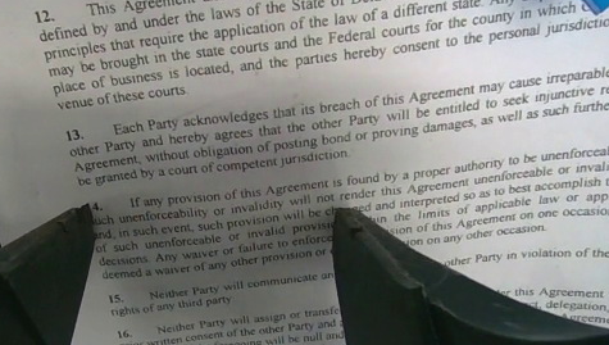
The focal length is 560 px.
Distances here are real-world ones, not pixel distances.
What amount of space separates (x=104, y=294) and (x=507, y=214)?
0.384 ft

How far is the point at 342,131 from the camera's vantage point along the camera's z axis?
14.5cm

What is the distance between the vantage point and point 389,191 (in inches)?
6.12

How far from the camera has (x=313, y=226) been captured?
0.16 m

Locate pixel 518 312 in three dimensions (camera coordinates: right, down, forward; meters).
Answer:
(0.030, 0.020, 0.082)

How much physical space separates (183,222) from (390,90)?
0.07 m

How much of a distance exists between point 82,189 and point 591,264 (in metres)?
0.15

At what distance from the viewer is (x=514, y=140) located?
0.15 metres

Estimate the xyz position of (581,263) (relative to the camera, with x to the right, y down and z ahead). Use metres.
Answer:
(0.081, 0.027, 0.175)

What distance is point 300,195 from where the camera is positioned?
0.499 feet

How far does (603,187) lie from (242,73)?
105 millimetres

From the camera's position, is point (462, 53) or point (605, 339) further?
point (462, 53)

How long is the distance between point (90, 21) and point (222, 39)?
0.102ft

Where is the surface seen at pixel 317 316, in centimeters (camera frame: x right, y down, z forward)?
(0.3, 4.3, 17.1)

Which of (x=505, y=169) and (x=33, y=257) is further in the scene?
(x=505, y=169)

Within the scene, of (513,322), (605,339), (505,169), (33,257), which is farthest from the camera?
(505,169)

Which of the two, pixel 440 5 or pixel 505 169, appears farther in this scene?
pixel 505 169

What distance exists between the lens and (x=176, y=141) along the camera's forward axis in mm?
140

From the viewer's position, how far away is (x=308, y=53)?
13.5cm

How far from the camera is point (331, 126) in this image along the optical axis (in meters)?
0.14

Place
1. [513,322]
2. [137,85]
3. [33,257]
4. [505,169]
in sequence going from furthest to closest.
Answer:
[505,169] > [137,85] > [33,257] > [513,322]

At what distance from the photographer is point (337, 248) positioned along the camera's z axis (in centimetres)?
14.5

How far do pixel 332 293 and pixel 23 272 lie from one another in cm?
9.5
